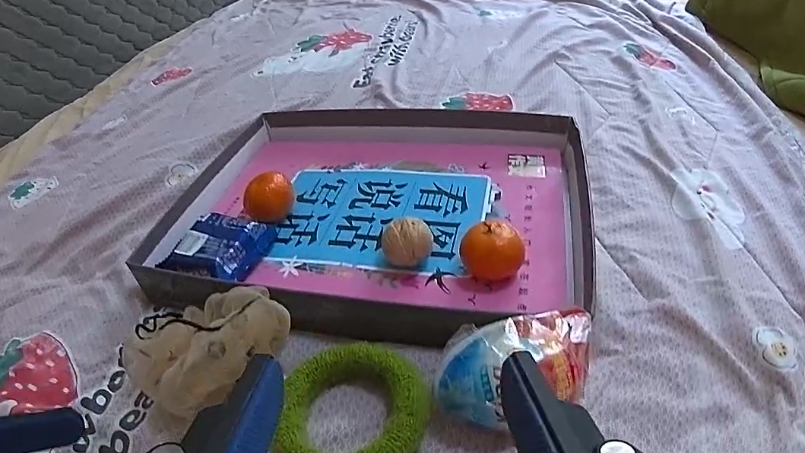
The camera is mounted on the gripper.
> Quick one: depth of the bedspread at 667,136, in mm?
387 mm.
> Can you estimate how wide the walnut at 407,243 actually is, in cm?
3.4 cm.
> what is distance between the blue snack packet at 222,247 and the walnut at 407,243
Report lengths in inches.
4.9 in.
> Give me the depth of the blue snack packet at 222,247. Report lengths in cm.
30.1 cm.
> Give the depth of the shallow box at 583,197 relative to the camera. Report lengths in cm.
29.6 cm.
